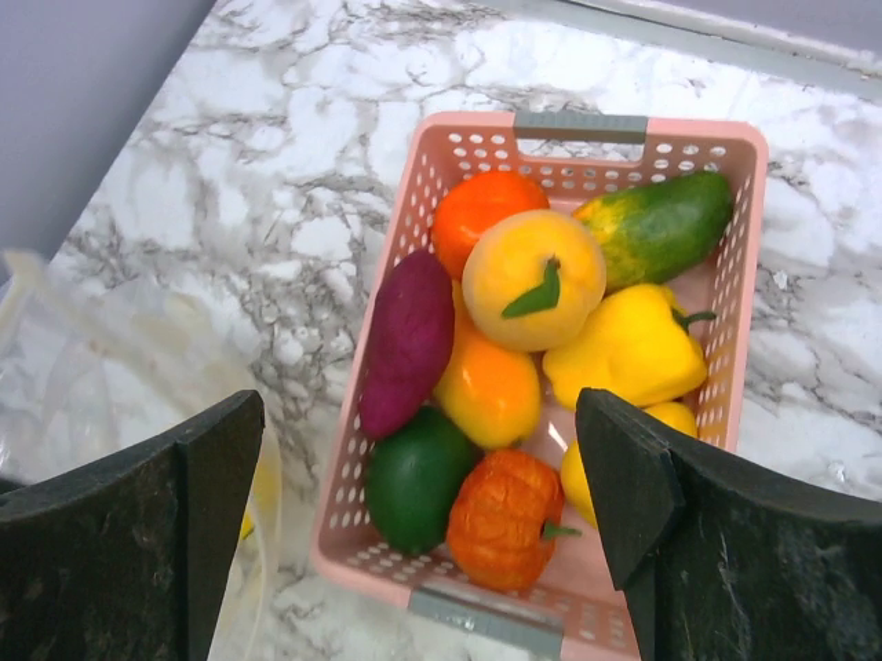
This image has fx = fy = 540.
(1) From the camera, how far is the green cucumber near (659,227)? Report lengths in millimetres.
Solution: about 320 millimetres
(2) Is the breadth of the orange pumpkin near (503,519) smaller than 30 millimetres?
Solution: no
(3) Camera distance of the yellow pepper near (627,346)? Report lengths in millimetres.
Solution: about 300 millimetres
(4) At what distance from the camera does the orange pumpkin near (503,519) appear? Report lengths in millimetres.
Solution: about 291 millimetres
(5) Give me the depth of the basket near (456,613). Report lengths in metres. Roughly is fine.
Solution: about 0.28 metres
